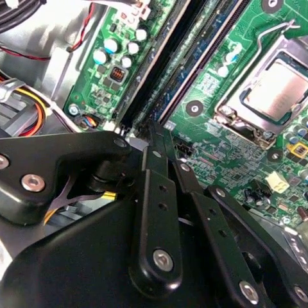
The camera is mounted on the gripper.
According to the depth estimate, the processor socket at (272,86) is 0.168 m from the camera.
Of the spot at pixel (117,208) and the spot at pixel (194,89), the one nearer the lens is the spot at pixel (117,208).
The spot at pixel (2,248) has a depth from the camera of 0.064 m.
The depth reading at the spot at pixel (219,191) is 0.125 m.
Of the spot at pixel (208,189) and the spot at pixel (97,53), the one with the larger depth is the spot at pixel (97,53).
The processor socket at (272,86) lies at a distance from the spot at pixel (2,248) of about 0.170 m.
